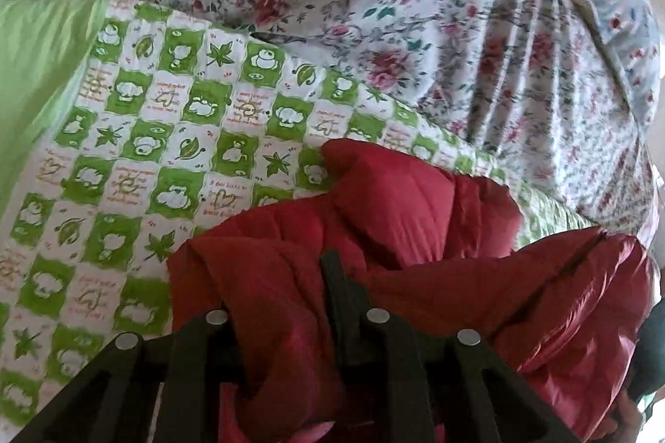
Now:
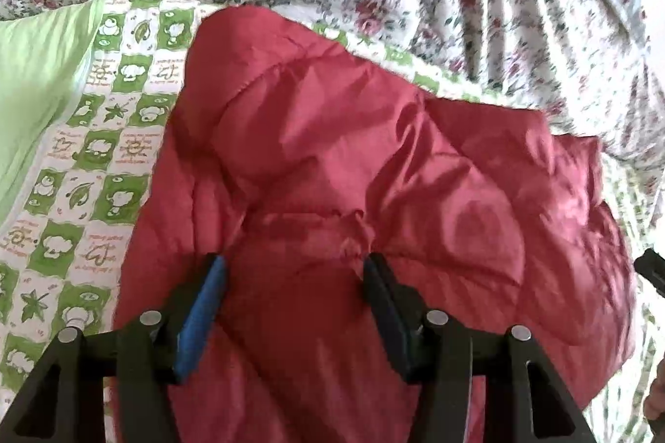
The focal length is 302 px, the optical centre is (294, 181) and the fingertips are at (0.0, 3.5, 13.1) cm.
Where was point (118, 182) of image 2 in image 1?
[110, 222]
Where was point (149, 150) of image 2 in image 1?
[143, 190]
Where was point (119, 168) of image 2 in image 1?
[111, 206]
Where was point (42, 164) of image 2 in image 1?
[29, 186]
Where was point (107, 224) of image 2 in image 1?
[98, 268]
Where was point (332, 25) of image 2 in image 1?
[345, 73]
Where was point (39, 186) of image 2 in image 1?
[25, 212]
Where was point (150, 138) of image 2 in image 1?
[144, 176]
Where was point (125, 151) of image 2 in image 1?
[118, 187]
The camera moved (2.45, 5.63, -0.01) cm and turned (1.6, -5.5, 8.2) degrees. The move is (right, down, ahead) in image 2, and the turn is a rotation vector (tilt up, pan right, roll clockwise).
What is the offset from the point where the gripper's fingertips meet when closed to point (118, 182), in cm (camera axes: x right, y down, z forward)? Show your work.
Same point in image 1: (110, 222)
Lens distortion: too large to triangulate
Depth ≈ 21.5 cm
Right of the camera ≈ -14.2 cm
Down from the camera ≈ 0.1 cm
From the fingertips = (right, down, depth) − fingertips = (-14.2, 0.1, 21.5) − (0.0, 3.5, 13.1) = (-14.2, -3.4, 8.4) cm
Between the fingers? no
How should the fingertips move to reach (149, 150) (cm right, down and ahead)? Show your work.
Same point in image 1: (143, 190)
Lens distortion: too large to triangulate
Depth ≈ 23.6 cm
Right of the camera ≈ -12.3 cm
Down from the camera ≈ -2.7 cm
From the fingertips = (right, down, depth) − fingertips = (-12.3, -2.7, 23.6) − (0.0, 3.5, 13.1) = (-12.3, -6.2, 10.5) cm
Between the fingers? no
